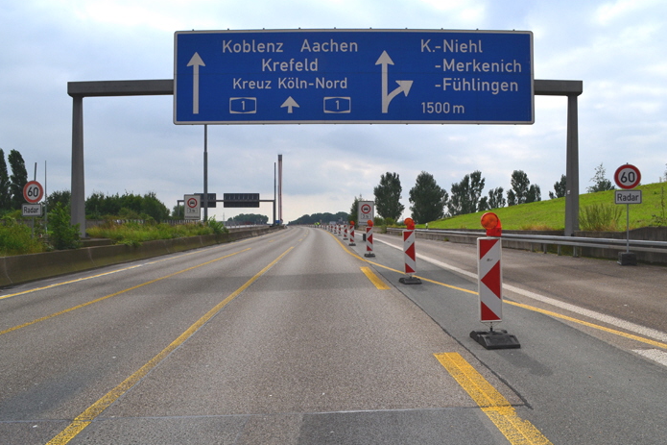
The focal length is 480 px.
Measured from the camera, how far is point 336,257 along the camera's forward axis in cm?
2029

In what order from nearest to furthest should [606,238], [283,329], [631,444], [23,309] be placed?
[631,444], [283,329], [23,309], [606,238]

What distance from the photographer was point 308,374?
176 inches

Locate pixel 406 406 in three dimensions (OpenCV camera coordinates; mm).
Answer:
(557, 1400, 3636)

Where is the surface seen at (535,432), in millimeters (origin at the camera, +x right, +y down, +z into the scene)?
(1327, 1378, 3130)

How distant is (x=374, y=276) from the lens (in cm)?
1266

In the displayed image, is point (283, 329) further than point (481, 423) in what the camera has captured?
Yes

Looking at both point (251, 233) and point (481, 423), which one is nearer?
point (481, 423)

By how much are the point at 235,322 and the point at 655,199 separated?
37.5 m

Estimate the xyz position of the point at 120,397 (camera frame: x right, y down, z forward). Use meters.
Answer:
(-1.75, 1.43, 3.92)

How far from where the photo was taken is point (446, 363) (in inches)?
185

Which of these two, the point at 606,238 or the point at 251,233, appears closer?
the point at 606,238

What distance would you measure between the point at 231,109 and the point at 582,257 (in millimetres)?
12324

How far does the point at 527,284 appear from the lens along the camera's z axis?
33.9 feet

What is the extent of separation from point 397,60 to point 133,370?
12.4 metres

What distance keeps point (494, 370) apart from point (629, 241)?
10713 millimetres

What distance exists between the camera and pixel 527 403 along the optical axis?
11.9ft

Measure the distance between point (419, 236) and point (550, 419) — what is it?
124ft

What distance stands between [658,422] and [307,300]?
6286mm

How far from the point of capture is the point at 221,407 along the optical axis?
3692 millimetres

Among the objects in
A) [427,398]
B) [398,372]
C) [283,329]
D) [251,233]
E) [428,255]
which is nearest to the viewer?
[427,398]

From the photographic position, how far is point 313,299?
9.05 meters

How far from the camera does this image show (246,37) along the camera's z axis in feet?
48.3
